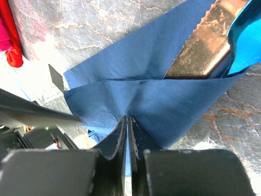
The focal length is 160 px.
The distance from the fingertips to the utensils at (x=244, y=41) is 108 millimeters.
